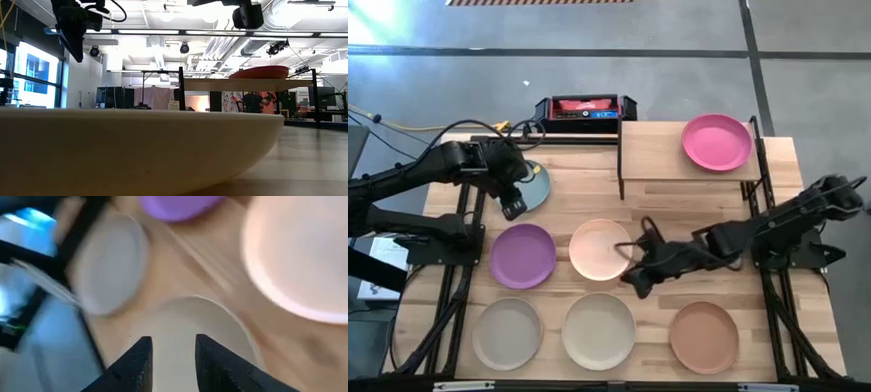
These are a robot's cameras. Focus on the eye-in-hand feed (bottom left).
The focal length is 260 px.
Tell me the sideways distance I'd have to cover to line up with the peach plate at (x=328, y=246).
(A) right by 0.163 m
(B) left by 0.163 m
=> A
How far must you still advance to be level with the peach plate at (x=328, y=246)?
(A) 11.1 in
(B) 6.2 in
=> B
